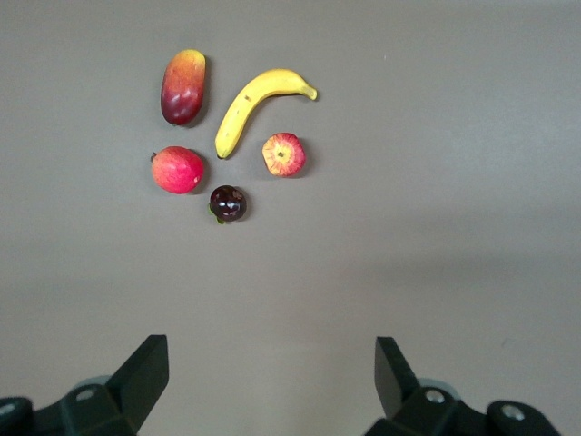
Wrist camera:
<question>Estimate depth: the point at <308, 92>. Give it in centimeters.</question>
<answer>56.4 cm</answer>
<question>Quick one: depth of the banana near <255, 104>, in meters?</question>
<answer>0.565 m</answer>
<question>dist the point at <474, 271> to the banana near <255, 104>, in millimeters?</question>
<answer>461 mm</answer>
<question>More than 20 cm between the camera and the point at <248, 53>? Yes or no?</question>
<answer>yes</answer>
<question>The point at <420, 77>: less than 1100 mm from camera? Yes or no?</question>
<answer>yes</answer>
